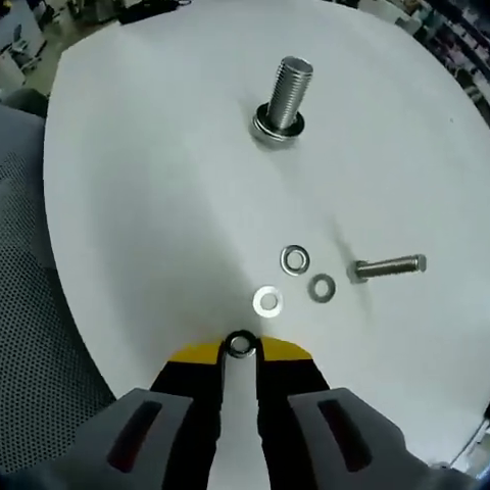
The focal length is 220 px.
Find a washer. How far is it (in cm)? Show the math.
Location: (263, 291)
Edges: (256, 313), (278, 291)
Size in the image = √((278 − 256)² + (313 − 291)²) = 31 px
Physical size ≈ 1.9 cm
Distance from the camera = focal length × physical size ÷ size in the image = 220 × 1.9 ÷ 31 = 13.5 cm
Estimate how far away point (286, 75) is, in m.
0.086
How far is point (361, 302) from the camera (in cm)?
12.9
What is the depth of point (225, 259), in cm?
13.1
